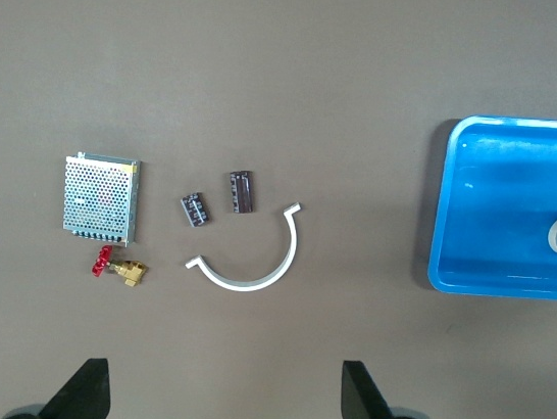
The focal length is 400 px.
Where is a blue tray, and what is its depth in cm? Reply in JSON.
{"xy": [508, 166], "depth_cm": 59.3}
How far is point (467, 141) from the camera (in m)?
0.59
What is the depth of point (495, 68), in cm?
56.6
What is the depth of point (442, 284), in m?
0.60
